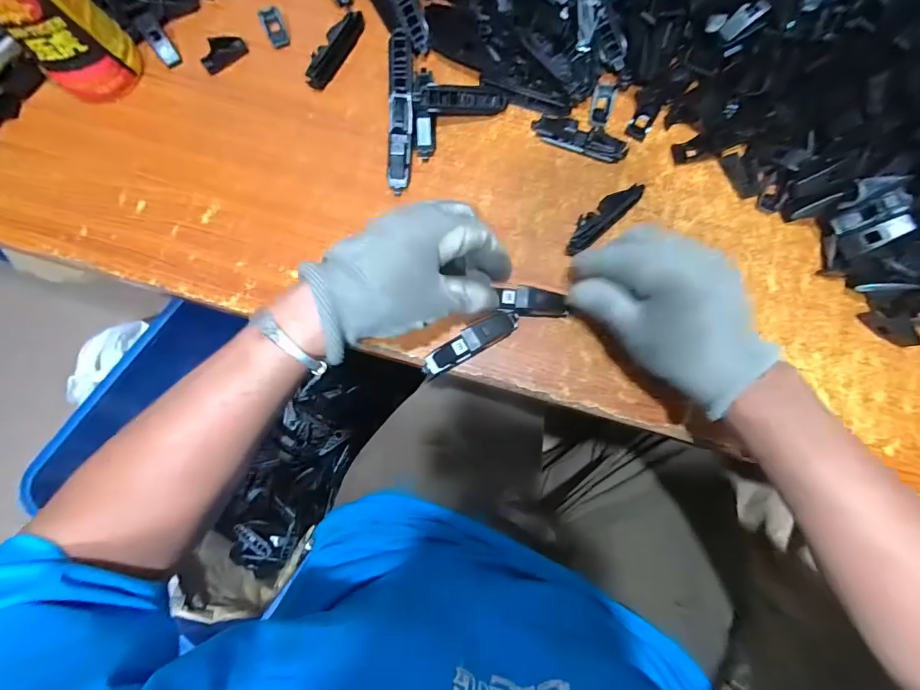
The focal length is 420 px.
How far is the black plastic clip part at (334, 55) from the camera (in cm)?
36.6
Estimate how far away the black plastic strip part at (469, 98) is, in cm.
35.3
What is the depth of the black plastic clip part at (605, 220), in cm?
34.0
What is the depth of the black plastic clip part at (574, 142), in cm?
35.1
